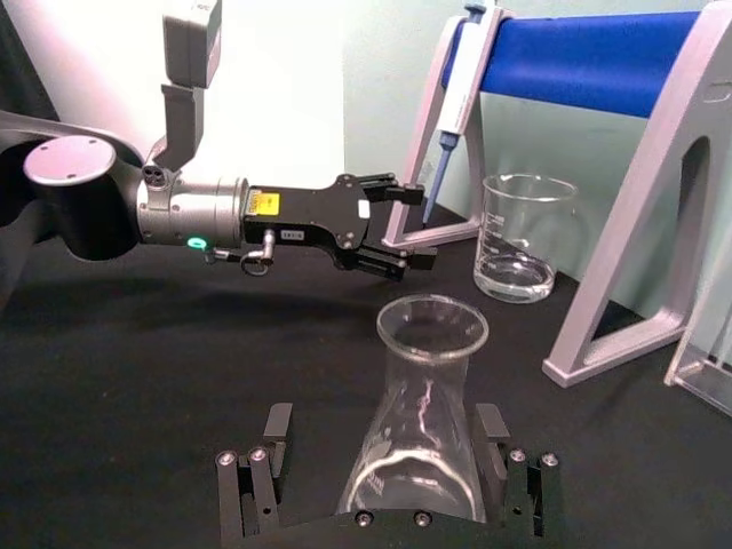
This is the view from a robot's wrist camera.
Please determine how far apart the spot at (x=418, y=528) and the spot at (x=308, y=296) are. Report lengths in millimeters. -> roughly 395mm
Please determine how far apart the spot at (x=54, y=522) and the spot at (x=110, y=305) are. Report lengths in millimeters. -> roughly 255mm
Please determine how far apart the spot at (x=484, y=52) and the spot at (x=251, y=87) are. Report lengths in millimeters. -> roughly 662mm
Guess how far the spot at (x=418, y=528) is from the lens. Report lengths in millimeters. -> roughly 96mm
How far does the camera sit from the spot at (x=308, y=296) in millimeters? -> roughly 483mm
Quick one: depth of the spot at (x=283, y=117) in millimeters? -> roughly 1014mm
